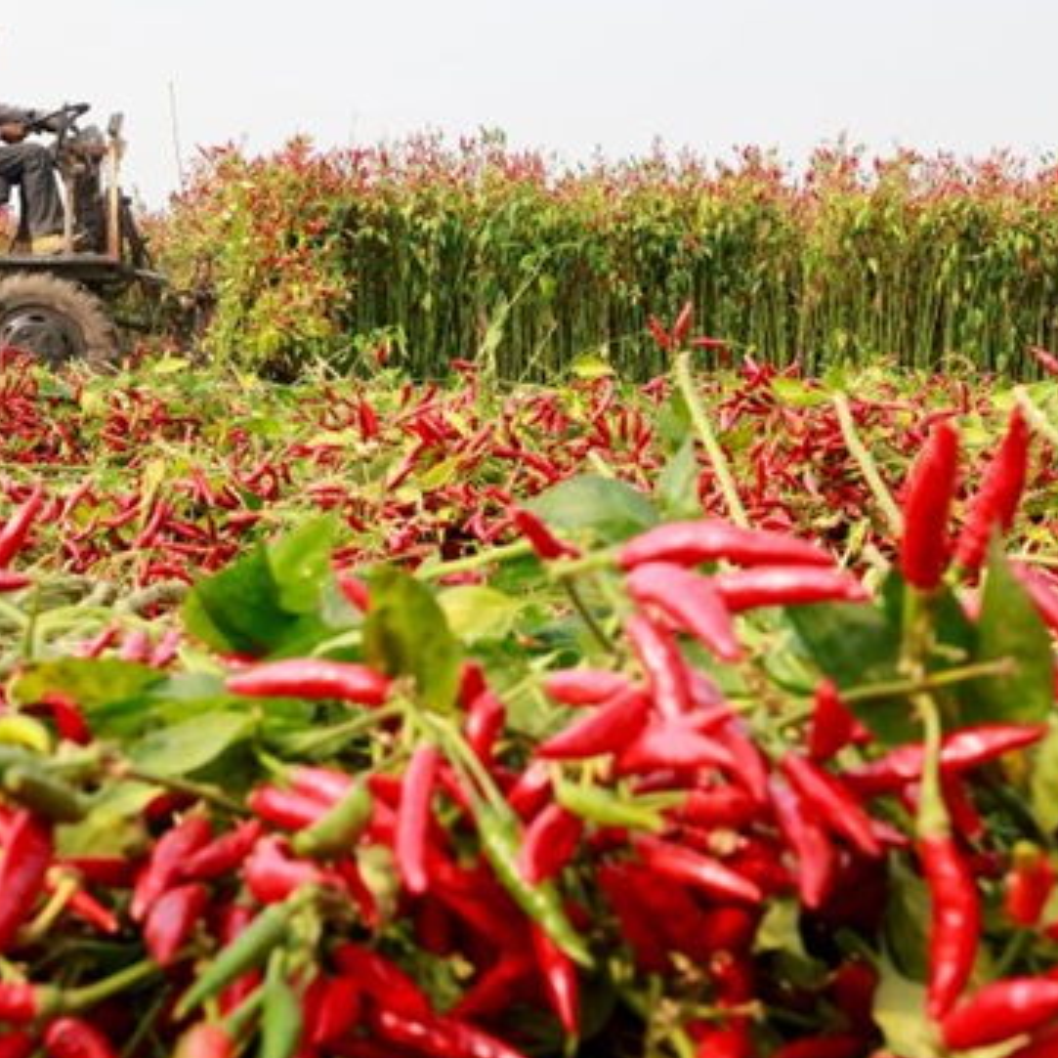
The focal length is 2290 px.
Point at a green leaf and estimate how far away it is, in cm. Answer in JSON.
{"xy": [1009, 646], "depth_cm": 67.0}
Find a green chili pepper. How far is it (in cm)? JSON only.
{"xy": [520, 886], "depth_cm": 65.4}
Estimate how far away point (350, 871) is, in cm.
68.3
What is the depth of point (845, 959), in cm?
74.1
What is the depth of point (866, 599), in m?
0.69
